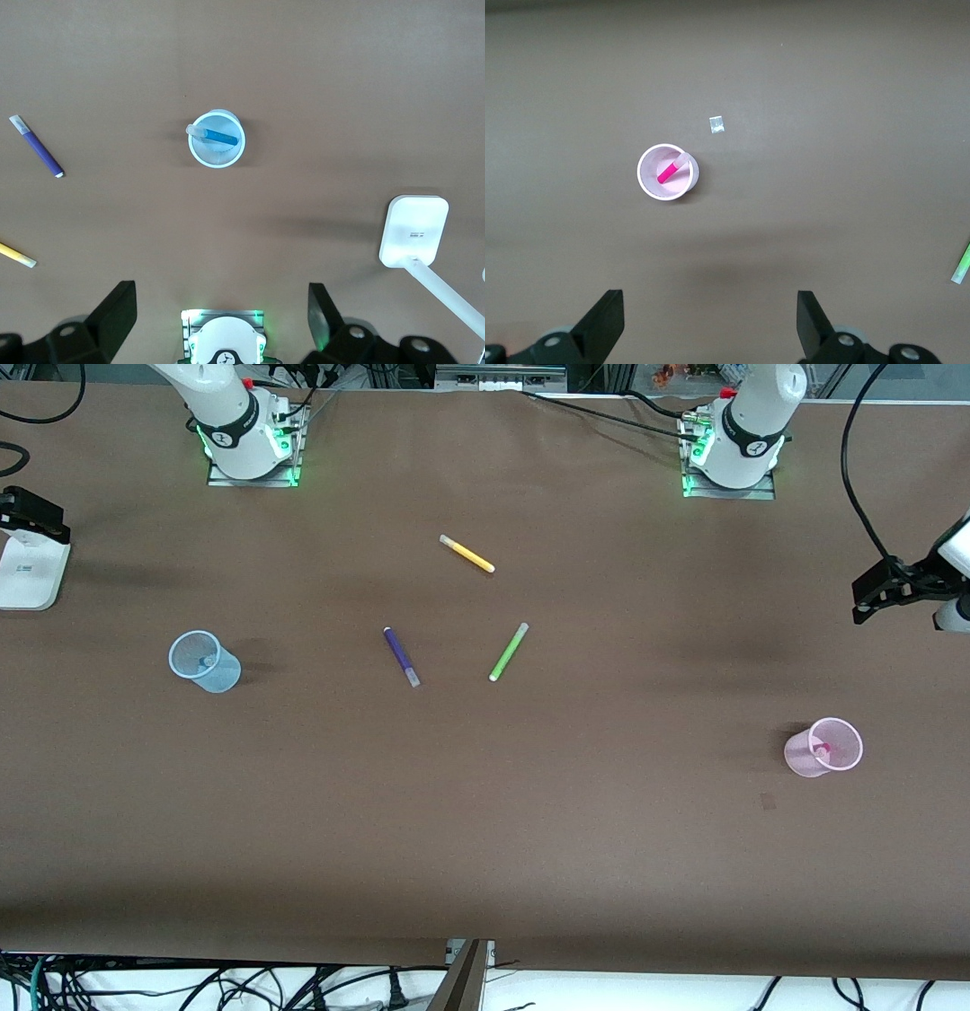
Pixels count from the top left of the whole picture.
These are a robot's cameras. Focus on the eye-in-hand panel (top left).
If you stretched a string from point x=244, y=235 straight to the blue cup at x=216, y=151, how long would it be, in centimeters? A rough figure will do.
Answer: 20 cm.
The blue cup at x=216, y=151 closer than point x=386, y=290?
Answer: Yes.
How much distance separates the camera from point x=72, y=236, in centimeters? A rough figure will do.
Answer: 63 cm.
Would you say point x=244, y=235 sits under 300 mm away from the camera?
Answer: No.
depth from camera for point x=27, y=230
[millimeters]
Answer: 621 mm.
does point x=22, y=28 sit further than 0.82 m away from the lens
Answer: No.
